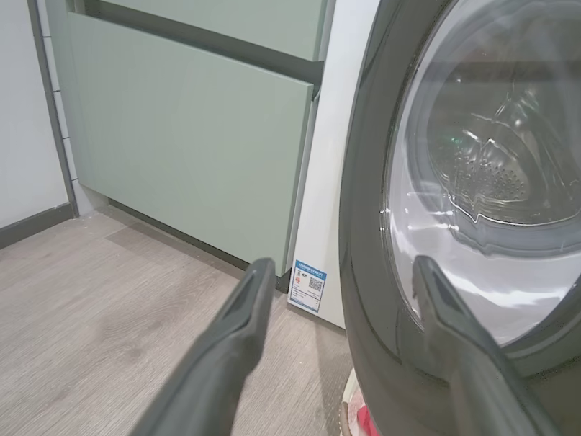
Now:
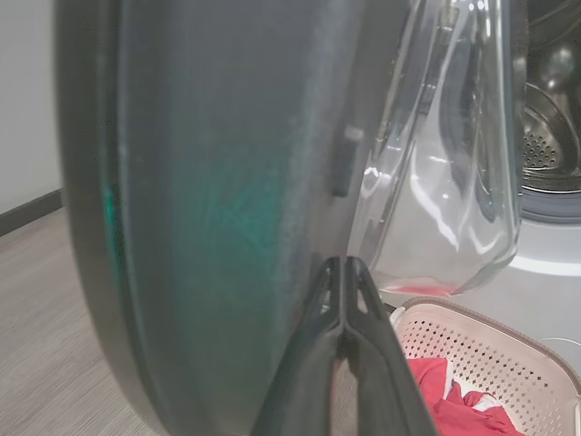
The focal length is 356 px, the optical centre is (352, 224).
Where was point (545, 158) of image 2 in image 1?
[516, 191]
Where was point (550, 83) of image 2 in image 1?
[517, 122]
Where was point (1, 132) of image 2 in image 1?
out of view
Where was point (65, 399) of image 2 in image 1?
out of view
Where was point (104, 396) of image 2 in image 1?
out of view
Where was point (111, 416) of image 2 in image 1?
out of view
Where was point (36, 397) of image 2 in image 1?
out of view
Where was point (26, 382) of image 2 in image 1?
out of view
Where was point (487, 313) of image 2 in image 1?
hidden
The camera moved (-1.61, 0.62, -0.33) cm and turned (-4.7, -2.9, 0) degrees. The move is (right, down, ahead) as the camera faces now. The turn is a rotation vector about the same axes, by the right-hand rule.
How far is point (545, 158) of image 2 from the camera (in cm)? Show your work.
Match in image 1: (516, 191)
Lens distortion: small
Corrected for the turn = (516, 191) rotated by (4.7, 2.9, 0) degrees = (540, 160)
Shift in x = 540 − 545 = -5 px, too small to triangulate
Depth by eye ≈ 81.7 cm
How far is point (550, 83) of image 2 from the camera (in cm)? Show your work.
Match in image 1: (517, 122)
Lens distortion: small
Corrected for the turn = (517, 122) rotated by (4.7, 2.9, 0) degrees = (544, 86)
Shift in x = 544 − 550 = -6 px, too small to triangulate
Depth by eye ≈ 74.8 cm
